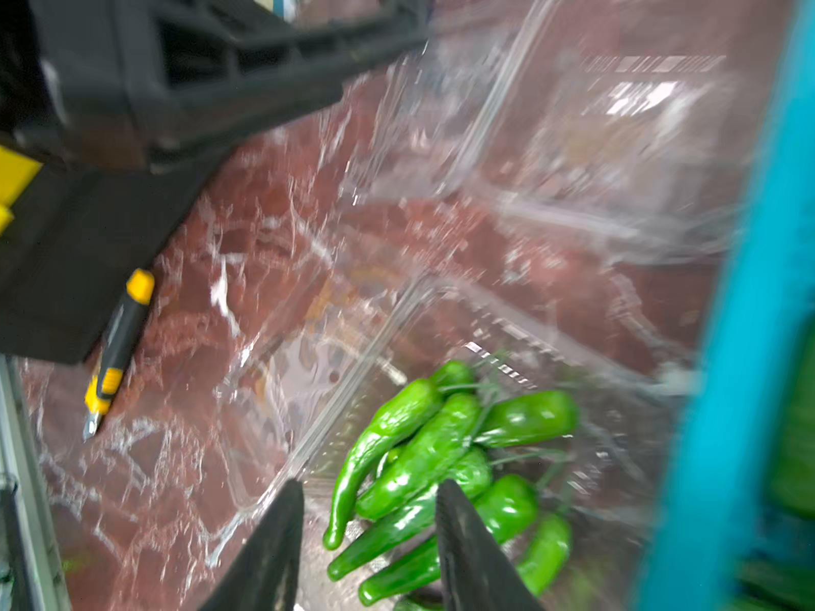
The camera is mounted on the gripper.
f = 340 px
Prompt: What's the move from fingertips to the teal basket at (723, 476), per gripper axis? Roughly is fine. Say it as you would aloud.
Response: right nine centimetres, up one centimetre, back zero centimetres

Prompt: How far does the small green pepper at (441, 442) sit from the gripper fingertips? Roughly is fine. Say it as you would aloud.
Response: nine centimetres

